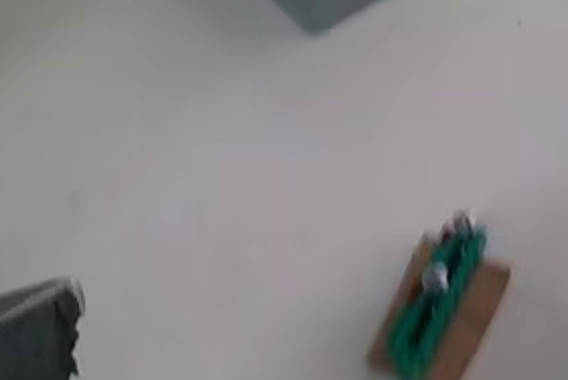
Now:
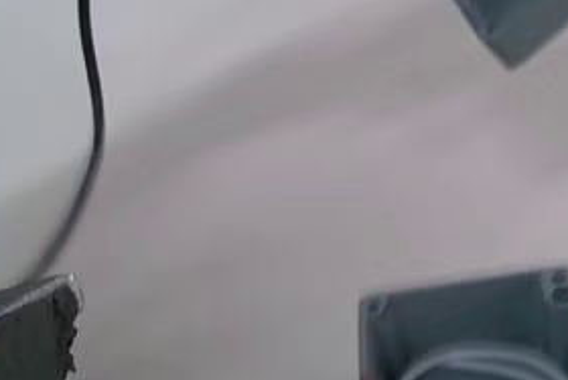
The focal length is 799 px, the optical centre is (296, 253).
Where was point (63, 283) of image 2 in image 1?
on the gripper
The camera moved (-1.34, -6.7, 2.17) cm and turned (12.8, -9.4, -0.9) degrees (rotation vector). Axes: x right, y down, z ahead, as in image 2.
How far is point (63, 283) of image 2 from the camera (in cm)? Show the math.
Same point in image 1: it moves with the camera, so can't triangulate
Estimated depth ≈ 10.2 cm
